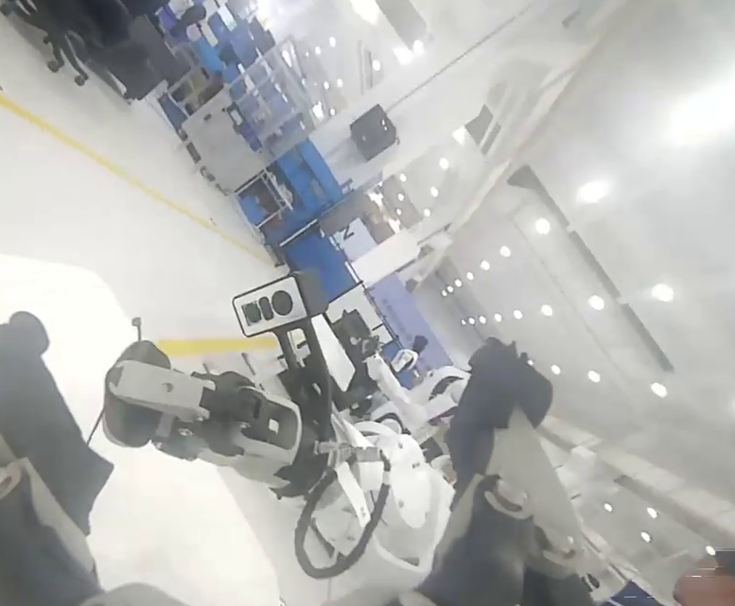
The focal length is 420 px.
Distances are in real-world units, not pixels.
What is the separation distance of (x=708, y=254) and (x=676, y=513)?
2.992 meters

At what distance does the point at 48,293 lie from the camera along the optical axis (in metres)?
0.479

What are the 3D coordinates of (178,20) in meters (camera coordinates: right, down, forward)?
(-1.864, -2.698, 4.003)

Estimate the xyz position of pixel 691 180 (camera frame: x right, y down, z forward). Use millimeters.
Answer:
(2896, -1096, 4989)

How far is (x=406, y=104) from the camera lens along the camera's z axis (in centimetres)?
649.7

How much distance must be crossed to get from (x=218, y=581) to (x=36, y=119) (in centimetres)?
268.8

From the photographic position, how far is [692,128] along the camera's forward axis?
486.7 centimetres

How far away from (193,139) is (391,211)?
3.415 metres

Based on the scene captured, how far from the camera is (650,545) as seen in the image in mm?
5591

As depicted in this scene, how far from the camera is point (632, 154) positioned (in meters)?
5.378

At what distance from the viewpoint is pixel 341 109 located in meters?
6.597

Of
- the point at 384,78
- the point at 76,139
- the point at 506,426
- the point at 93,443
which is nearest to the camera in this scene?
the point at 506,426

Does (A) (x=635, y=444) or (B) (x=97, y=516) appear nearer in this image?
(B) (x=97, y=516)

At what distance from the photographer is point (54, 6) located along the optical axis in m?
2.730

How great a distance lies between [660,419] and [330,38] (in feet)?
21.757

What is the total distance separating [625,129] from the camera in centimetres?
536.4

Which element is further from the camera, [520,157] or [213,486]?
[520,157]

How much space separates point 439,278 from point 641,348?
286.6 centimetres

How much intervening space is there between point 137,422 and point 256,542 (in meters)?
0.511

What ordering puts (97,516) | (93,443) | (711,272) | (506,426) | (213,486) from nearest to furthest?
(506,426), (97,516), (93,443), (213,486), (711,272)

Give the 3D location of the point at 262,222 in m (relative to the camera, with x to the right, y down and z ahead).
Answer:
(-1.715, -1.232, 6.505)

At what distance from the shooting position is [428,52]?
6.370m

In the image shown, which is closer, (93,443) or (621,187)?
(93,443)
